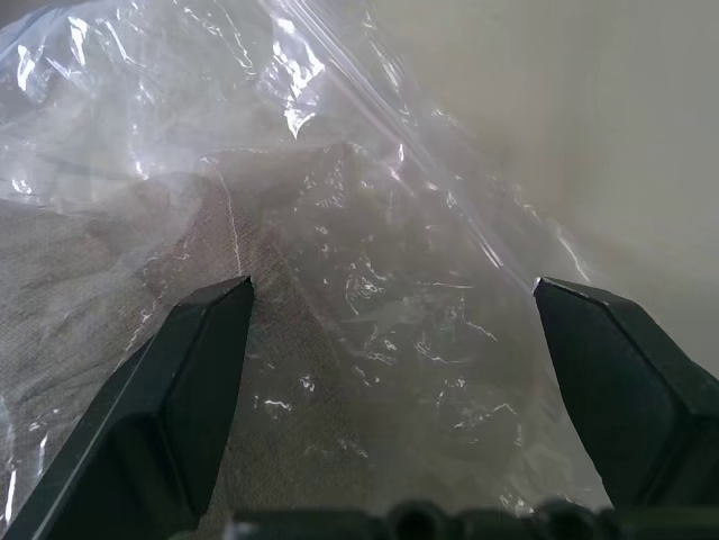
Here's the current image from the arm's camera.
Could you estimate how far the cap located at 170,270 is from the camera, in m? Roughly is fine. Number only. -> 0.10
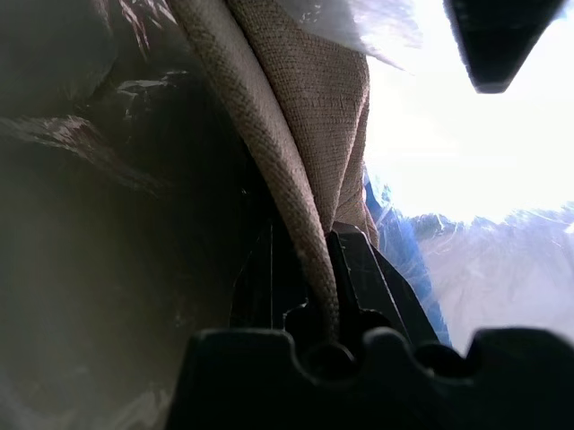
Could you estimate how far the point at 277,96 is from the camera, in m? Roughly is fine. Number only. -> 0.07
